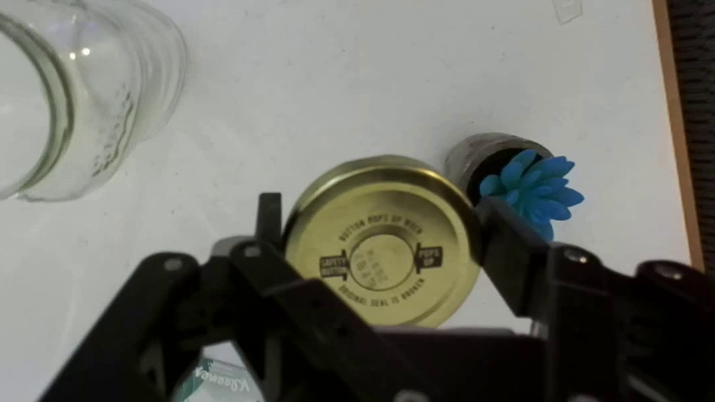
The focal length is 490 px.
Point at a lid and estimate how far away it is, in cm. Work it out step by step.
Position in the image: (383, 263)
Opposite edges: (312, 183), (468, 294)
Apparent span = sqrt((468 - 312)**2 + (294 - 183)**2) = 191 px
Actual span ~ 6.2 cm
Distance from the camera = focal length * actual span / apparent span = 490 * 6.2 / 191 = 15.9 cm
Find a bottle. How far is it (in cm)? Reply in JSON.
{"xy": [110, 90], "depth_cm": 18.1}
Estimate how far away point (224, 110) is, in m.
0.32
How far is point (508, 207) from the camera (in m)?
0.15
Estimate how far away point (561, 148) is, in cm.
34.0
